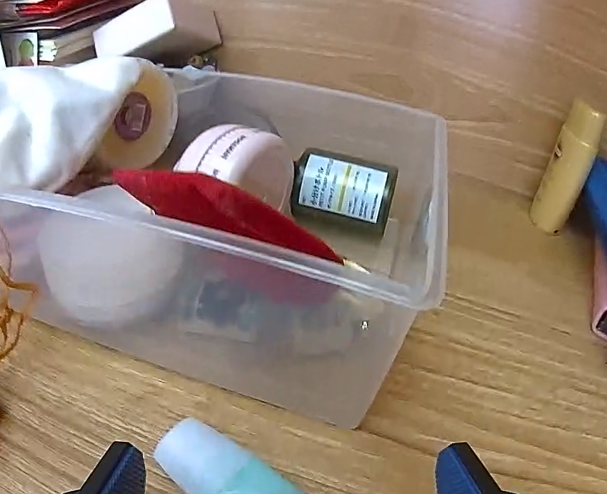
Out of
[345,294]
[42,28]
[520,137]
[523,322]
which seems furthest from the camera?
[520,137]

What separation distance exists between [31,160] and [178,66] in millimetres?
174

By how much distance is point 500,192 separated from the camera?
1.101 ft

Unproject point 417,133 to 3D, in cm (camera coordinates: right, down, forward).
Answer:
(6.3, -6.5, 23.5)

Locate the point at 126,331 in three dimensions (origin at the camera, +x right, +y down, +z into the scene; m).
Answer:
(-0.068, 0.030, 0.157)

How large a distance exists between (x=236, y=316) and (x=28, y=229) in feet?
0.271

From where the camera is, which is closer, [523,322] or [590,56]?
[523,322]

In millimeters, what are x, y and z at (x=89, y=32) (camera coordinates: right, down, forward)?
(-159, -175, 286)

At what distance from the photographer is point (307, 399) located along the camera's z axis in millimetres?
148

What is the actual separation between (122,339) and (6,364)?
58mm

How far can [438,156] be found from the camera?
0.179m

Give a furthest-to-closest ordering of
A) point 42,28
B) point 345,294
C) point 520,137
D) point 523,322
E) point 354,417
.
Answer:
point 520,137, point 42,28, point 523,322, point 354,417, point 345,294

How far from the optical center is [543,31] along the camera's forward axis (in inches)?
10.40

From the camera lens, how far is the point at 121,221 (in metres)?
0.119

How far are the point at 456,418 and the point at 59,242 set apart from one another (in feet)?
0.540

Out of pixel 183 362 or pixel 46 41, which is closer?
pixel 183 362

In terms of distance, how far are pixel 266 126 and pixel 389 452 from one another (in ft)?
0.633

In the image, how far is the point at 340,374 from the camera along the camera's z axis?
5.28 inches

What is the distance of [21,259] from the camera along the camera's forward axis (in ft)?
0.490

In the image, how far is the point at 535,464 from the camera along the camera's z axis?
14.5 cm

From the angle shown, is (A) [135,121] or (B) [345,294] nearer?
(B) [345,294]

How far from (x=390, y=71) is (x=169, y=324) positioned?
26.5 cm

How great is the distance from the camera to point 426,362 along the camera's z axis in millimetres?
184
